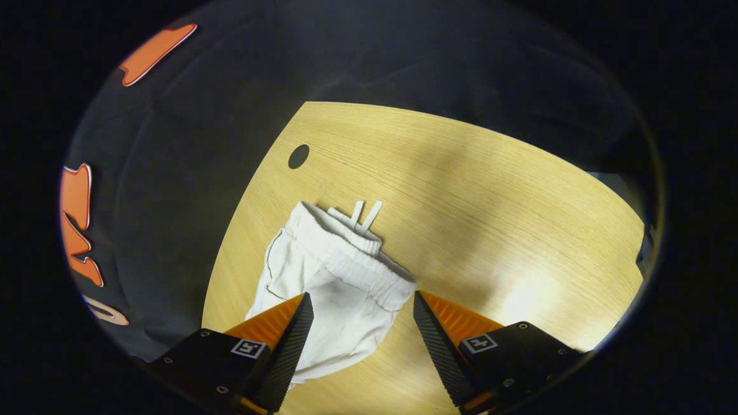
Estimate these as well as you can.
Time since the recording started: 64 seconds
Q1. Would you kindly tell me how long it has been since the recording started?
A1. It has been 64 seconds since the recording started.

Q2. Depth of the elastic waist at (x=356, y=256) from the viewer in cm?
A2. 18.7 cm.

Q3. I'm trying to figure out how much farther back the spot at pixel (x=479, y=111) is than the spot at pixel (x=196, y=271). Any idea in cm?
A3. 9.0 cm.

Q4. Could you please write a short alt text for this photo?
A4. A gripper reaches towards a white drawstring garment lying on a light wooden table.

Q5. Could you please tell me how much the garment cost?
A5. The photo can't show its price.

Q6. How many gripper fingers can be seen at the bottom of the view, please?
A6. Two fingers.

